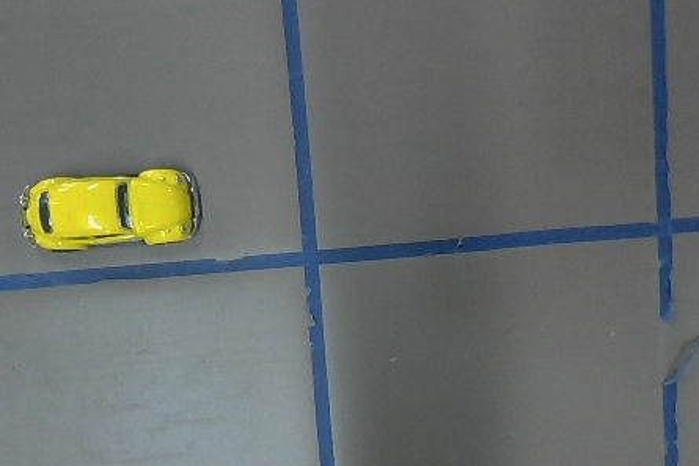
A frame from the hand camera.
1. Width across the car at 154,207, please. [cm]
~4.1 centimeters
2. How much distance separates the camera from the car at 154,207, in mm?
~459 millimeters
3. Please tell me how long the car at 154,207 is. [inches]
~4.4 inches
